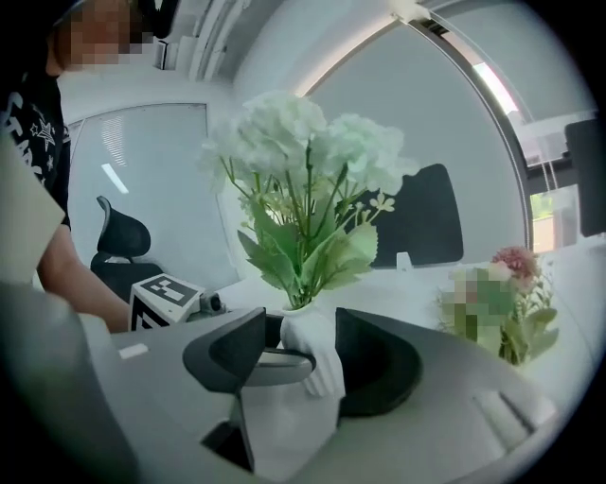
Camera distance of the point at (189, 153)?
81.1 centimeters
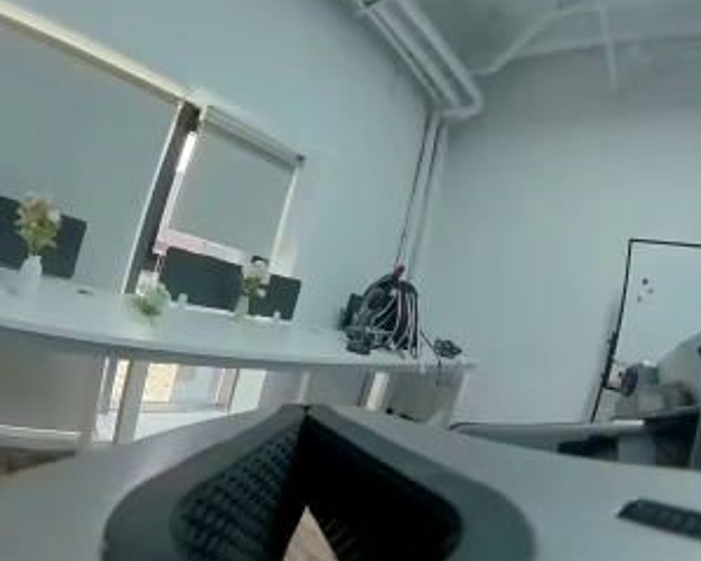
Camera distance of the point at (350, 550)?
8.8 centimeters
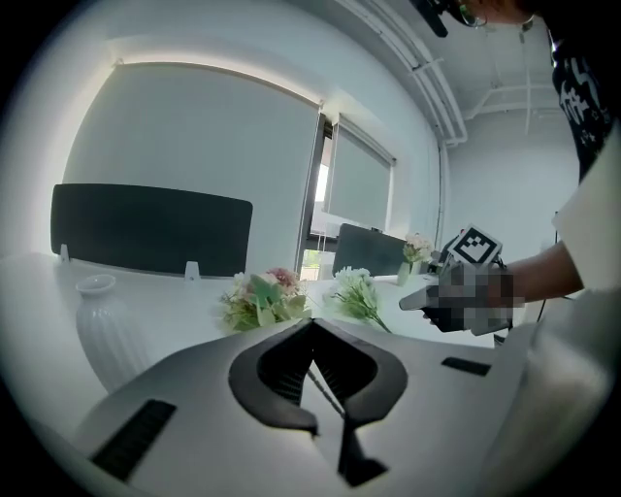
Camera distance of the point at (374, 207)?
105.8 centimeters
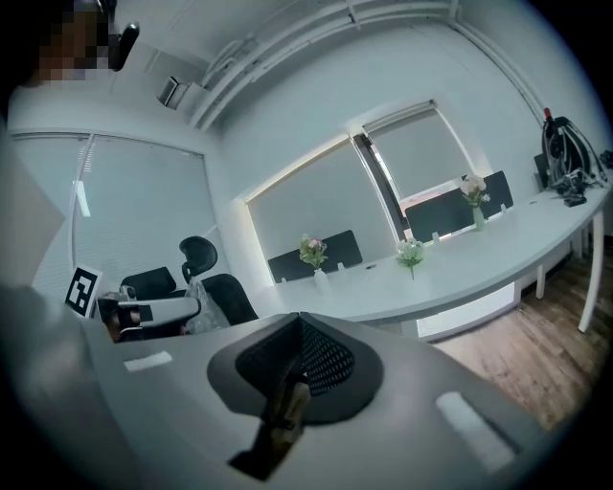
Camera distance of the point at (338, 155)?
107.2 centimeters
